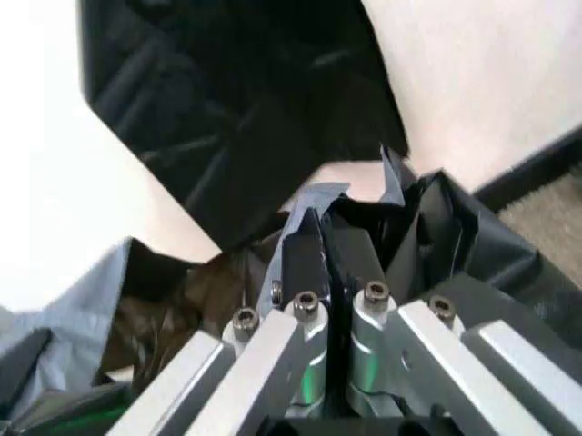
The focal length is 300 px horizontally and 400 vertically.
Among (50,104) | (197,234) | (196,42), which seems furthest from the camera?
(197,234)

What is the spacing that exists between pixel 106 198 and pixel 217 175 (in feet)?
0.674

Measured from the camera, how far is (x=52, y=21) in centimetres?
33.8

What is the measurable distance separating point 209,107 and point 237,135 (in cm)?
4.3

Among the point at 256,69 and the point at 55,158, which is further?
the point at 55,158

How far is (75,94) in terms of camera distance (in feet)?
1.235

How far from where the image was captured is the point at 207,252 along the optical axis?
518 millimetres

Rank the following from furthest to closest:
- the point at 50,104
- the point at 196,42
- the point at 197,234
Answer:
the point at 197,234
the point at 50,104
the point at 196,42

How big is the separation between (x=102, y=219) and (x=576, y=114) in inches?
27.99

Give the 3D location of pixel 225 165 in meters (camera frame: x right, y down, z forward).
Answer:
(-0.079, -0.051, 0.377)

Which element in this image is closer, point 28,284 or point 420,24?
point 420,24

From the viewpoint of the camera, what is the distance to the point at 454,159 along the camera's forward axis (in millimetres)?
438

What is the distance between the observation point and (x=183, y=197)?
0.372 m

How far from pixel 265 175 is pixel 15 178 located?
14.63 inches

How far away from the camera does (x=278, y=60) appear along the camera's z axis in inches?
12.95

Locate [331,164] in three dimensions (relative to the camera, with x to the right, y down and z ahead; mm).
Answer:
(64, -60, 434)

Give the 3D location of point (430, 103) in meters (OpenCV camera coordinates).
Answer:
(0.193, -0.118, 0.397)

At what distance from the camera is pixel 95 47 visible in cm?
28.8

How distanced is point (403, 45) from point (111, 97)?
0.340 metres

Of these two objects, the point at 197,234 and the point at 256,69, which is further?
the point at 197,234

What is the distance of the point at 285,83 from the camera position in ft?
1.134

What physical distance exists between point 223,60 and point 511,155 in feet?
1.397

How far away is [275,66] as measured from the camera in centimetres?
33.2
